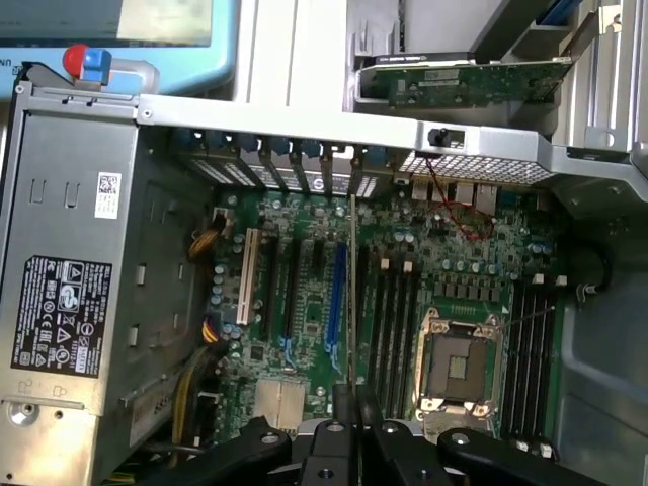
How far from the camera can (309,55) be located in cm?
39.7

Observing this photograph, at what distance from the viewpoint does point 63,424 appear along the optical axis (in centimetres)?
22.1

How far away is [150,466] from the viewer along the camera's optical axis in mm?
304

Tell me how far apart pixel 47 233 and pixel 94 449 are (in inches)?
4.90

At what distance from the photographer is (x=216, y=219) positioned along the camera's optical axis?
31.8 cm

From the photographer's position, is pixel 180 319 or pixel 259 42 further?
pixel 259 42

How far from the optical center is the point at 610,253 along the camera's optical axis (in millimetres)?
310

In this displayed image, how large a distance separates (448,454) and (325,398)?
0.28 m

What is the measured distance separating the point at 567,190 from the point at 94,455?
0.36m

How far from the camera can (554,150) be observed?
23.1cm

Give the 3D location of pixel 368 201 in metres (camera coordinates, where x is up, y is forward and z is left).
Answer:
(0.042, 0.371, -0.042)

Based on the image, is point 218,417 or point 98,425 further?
point 218,417

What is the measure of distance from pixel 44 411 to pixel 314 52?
0.37 m

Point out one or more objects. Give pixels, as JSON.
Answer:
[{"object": "ram", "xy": [351, 294]}]

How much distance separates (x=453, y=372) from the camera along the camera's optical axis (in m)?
0.36

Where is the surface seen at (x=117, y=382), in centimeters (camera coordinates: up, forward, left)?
(-8.0, 23.3, 12.1)

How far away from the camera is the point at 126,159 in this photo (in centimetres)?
22.5

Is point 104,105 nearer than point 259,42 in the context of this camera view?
Yes
